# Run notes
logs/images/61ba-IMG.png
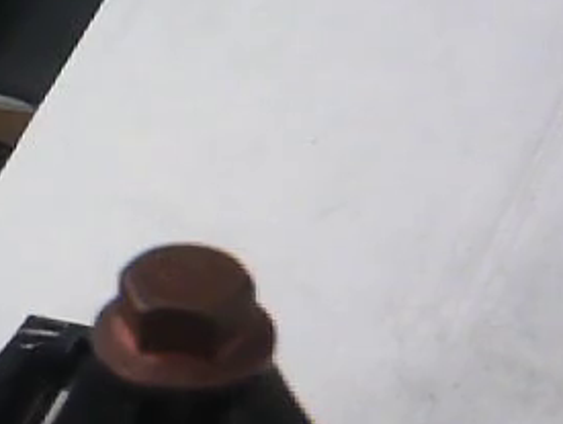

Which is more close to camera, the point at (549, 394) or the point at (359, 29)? point at (549, 394)
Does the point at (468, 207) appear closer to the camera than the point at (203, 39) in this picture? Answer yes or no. Yes
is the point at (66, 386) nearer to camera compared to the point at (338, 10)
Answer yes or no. Yes
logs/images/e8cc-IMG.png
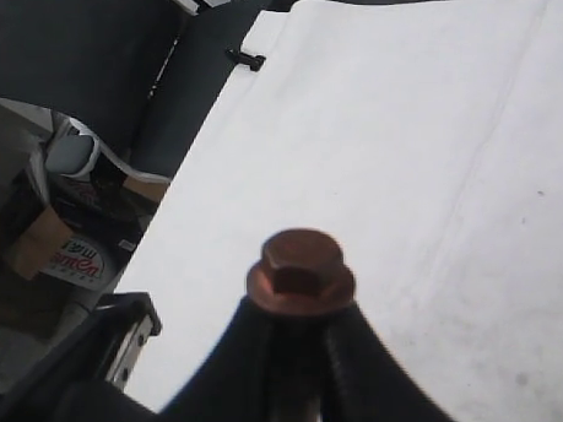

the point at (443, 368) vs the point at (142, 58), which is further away point at (142, 58)
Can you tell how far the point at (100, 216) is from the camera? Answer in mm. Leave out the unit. 2103
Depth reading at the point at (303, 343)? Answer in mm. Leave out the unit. 108
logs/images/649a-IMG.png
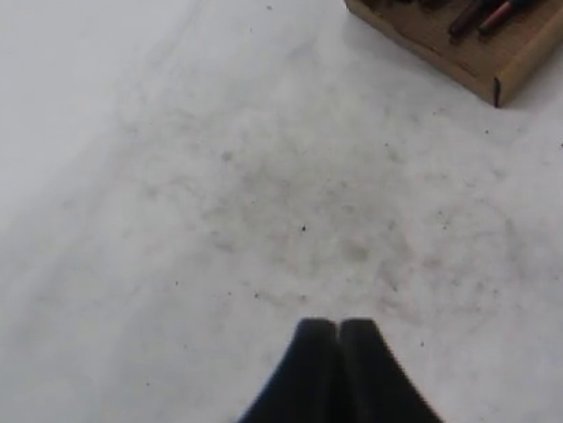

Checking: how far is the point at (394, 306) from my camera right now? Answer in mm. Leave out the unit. 428
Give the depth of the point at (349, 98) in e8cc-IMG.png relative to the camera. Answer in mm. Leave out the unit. 612
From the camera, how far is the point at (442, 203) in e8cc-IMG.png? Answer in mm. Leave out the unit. 487
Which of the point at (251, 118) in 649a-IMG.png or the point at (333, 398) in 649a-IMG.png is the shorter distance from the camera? point at (333, 398) in 649a-IMG.png
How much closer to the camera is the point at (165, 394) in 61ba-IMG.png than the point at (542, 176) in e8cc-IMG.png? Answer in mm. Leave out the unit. 334
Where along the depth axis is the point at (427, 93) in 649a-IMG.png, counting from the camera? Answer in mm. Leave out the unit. 467
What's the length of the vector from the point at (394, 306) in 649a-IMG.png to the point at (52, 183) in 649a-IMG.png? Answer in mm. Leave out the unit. 296
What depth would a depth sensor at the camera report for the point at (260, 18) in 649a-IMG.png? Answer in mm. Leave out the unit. 539
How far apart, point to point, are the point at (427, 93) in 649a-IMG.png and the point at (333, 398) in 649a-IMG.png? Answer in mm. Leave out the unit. 395
